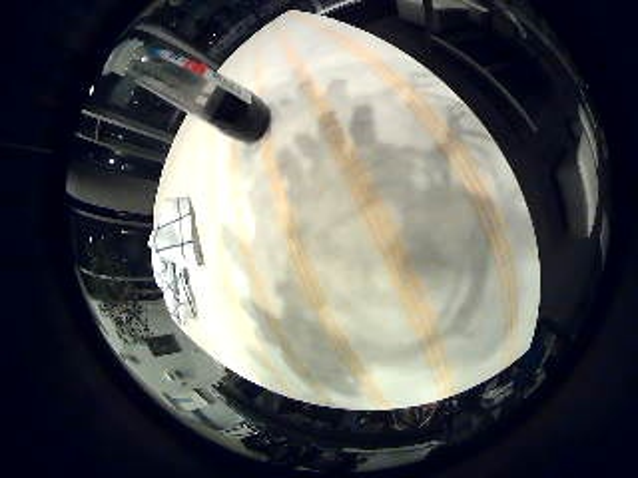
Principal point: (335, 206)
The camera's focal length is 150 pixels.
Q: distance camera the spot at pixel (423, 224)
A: approx. 8.5 cm
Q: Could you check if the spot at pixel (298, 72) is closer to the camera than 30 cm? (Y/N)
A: Y
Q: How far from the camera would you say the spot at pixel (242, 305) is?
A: approx. 12.9 cm
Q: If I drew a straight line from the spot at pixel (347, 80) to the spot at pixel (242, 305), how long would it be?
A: approx. 27.0 cm
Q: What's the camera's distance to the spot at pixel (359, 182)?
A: approx. 10.4 cm
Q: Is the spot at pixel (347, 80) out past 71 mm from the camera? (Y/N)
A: Y
